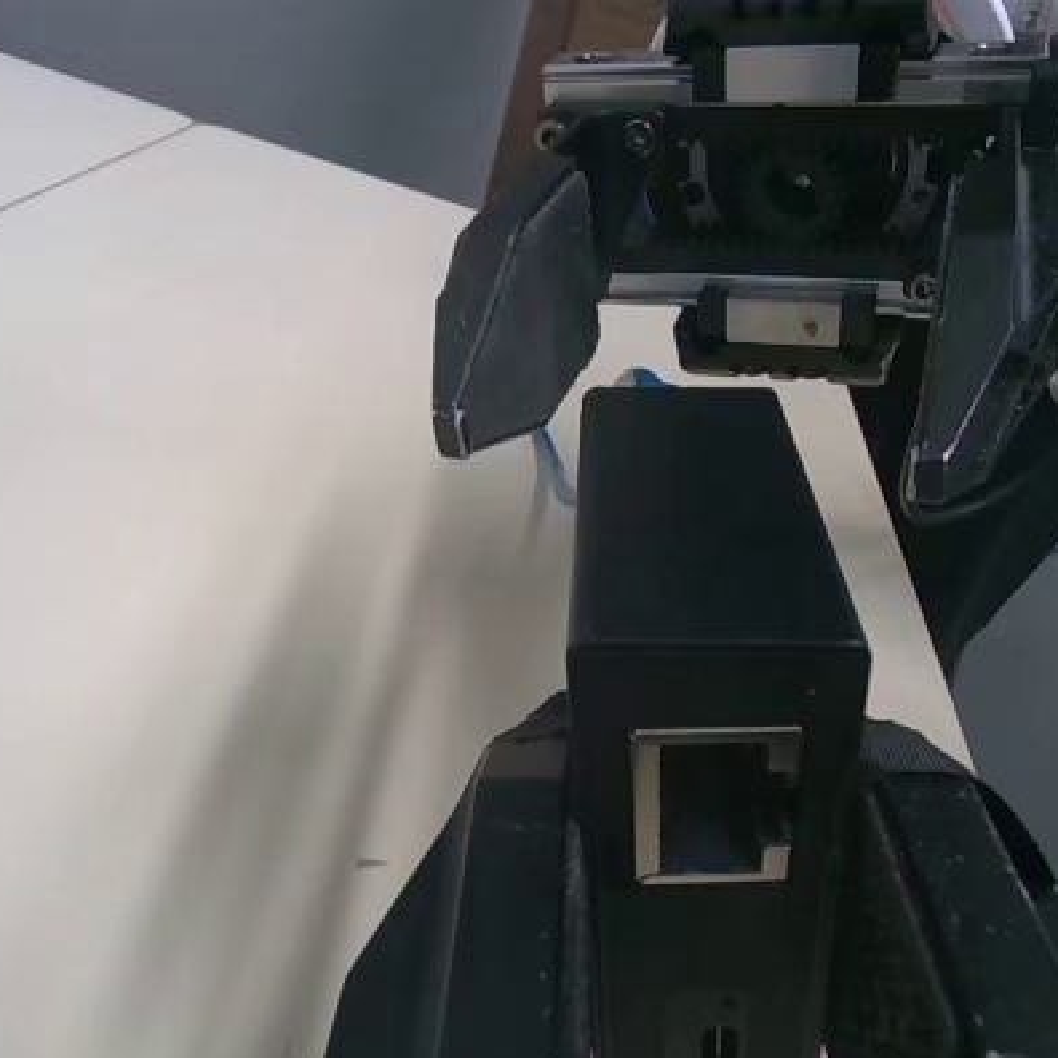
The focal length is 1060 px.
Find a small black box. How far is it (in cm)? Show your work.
Pixel: (717, 661)
Edge pixels: (573, 772), (850, 772)
Size in pixels = 850 - 573 = 277 px
True size ≈ 2.0 cm
Depth = focal length · true size / size in pixels = 1060 · 2.0 / 277 = 7.7 cm
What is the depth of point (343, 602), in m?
0.29
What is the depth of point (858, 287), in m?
0.17
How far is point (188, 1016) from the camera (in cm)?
18.1
